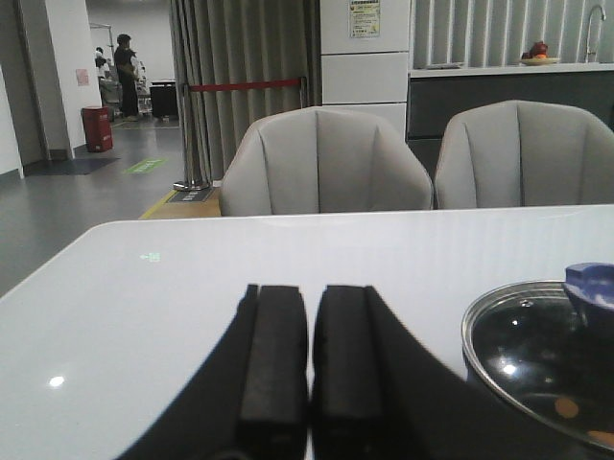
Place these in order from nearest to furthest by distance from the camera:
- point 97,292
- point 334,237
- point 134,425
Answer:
point 134,425
point 97,292
point 334,237

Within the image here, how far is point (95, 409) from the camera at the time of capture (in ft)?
1.297

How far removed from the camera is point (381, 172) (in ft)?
3.638

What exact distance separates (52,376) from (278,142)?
2.545ft

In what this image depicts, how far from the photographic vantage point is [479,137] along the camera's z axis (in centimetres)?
115.0

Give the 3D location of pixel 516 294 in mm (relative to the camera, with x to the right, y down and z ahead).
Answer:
(167, 69, 379)

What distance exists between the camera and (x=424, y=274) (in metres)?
0.625

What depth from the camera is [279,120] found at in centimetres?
114.3

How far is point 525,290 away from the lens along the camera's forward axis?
1.249 ft

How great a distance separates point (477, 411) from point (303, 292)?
523mm

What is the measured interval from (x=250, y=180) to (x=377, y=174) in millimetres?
299

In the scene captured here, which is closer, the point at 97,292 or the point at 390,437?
the point at 390,437

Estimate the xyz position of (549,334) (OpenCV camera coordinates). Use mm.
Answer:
(177, 92, 347)

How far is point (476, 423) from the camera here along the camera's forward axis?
67mm

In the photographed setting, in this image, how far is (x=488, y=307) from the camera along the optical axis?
0.367 metres

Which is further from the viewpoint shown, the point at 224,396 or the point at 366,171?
the point at 366,171

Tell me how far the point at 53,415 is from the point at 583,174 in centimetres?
115.4

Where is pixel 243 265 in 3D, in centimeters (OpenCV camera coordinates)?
(-9.2, 8.1, 66.6)

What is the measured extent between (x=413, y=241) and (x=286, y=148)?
0.492 metres

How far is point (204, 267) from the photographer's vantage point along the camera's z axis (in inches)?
25.96

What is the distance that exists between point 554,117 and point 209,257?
924 millimetres

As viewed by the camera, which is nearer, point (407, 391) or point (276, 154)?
point (407, 391)

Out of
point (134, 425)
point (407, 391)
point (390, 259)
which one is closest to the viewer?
point (407, 391)
